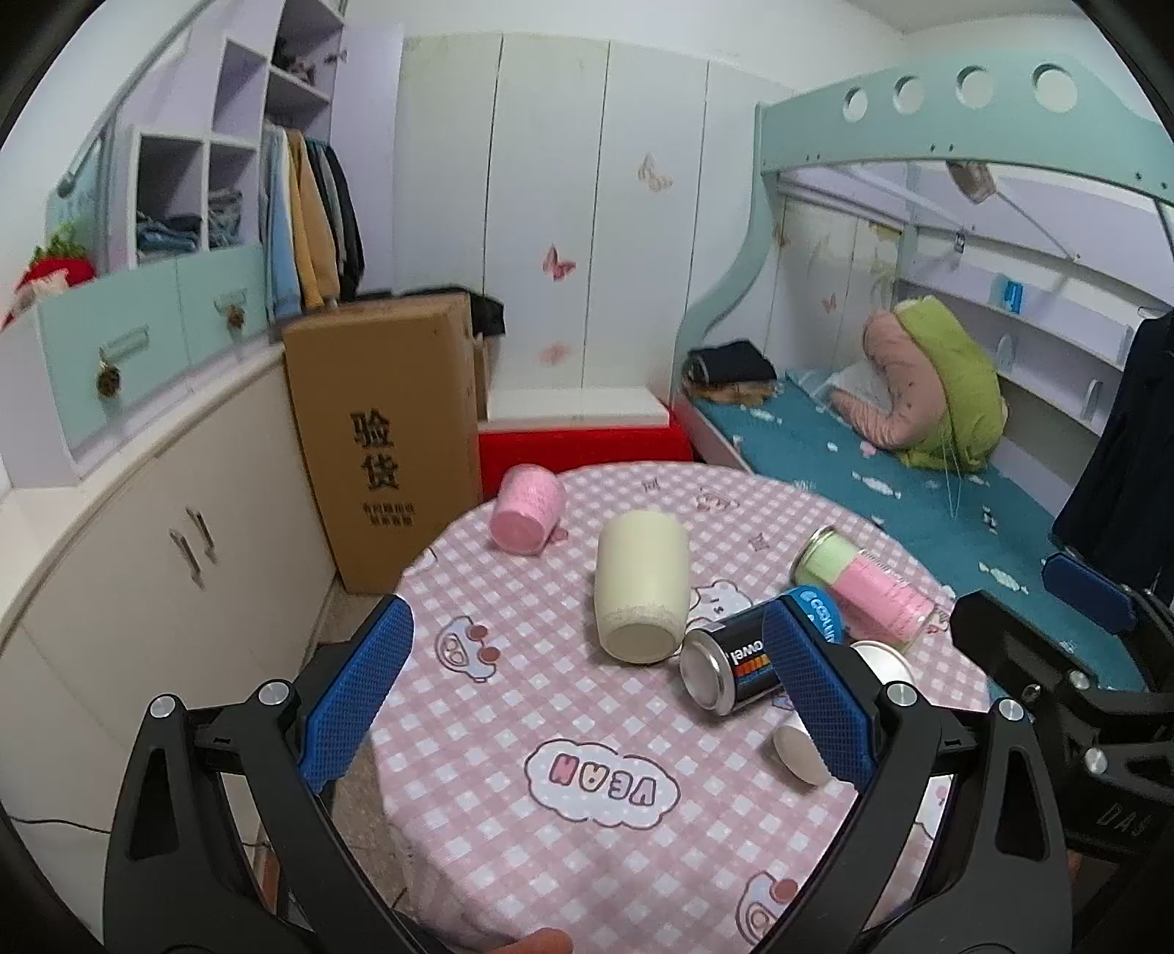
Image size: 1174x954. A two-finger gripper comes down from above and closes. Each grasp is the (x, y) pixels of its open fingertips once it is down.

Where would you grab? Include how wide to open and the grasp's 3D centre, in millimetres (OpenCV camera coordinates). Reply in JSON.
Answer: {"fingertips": [[489, 504], [567, 517]], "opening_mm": 81, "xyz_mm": [-60, 38, 442]}

